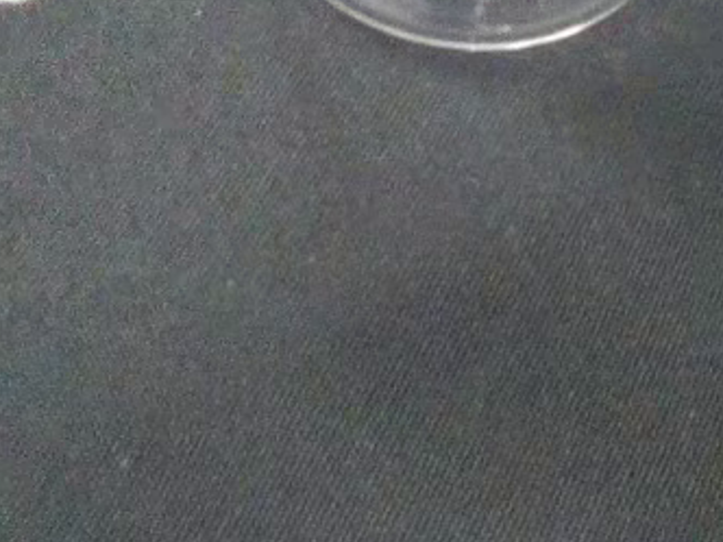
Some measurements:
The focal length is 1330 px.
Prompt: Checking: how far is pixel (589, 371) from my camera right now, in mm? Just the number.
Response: 168

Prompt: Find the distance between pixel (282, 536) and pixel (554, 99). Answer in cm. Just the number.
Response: 7.0

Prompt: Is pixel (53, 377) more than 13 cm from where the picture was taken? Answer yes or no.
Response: Yes.

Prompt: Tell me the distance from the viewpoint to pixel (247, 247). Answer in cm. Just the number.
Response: 17.5

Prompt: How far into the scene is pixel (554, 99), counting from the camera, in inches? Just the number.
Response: 7.2

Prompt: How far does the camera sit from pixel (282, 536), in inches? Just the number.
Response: 6.3

